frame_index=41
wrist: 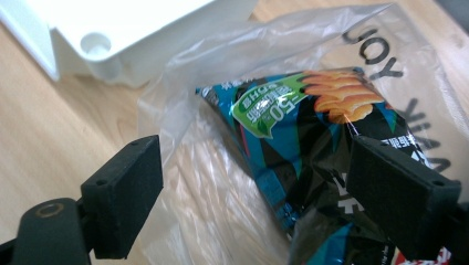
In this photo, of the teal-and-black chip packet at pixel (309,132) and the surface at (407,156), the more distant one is the teal-and-black chip packet at pixel (309,132).
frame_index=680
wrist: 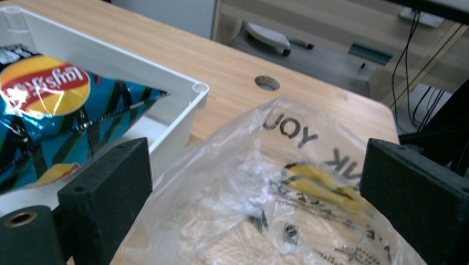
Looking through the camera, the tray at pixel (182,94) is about 29.0 cm away.
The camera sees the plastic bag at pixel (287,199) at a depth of 27.9 cm.
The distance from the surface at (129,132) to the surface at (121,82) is 9.6 cm.
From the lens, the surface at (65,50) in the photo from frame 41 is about 14.3 cm away.
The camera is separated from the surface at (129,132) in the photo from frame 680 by 30.8 cm.
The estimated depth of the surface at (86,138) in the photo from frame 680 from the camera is 20.3 cm.
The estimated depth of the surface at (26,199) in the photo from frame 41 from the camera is 16.8 cm.
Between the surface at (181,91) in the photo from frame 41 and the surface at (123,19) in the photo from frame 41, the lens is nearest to the surface at (123,19) in the photo from frame 41.
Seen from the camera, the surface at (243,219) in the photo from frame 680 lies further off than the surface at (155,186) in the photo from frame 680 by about 5.4 cm.
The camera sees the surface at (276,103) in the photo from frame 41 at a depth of 16.2 cm.
